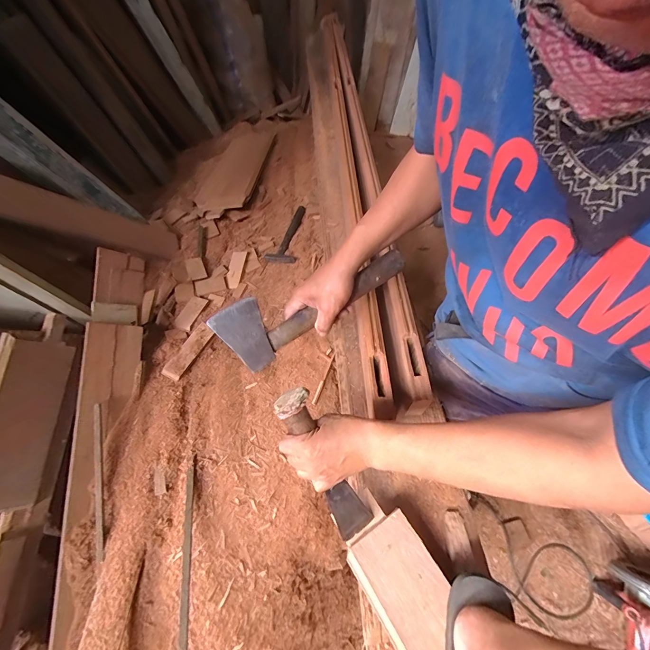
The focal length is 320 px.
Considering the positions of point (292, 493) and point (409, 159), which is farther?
point (292, 493)

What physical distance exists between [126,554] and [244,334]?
1.715ft

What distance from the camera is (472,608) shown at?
15.63 inches

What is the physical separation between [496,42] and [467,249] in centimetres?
15.6

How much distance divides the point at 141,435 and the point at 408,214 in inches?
27.50

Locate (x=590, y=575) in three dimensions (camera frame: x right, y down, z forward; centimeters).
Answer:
(84.6, 79.6, 100.4)

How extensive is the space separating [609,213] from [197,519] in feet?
2.511

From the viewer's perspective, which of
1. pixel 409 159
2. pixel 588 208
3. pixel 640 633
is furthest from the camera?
pixel 640 633

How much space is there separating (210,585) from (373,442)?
50.3 centimetres

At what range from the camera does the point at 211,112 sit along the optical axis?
2.028 metres

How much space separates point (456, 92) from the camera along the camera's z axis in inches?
9.85

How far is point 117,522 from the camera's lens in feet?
2.114

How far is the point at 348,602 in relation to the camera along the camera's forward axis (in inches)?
29.29

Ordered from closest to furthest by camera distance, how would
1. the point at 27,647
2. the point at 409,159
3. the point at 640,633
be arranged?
the point at 409,159
the point at 27,647
the point at 640,633

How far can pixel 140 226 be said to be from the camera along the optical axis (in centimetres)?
101.7

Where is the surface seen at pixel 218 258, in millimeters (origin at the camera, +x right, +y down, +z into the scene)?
(-338, -210, 996)

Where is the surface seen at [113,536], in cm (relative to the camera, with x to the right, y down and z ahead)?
(-42.6, 42.6, 63.6)

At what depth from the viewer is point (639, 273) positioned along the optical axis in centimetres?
17.8

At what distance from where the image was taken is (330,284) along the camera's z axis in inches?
18.54

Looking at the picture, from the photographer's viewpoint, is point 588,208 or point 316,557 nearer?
point 588,208

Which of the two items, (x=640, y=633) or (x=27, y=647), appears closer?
(x=27, y=647)

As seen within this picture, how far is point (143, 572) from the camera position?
614 millimetres

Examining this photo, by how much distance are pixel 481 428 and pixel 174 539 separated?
2.128 feet
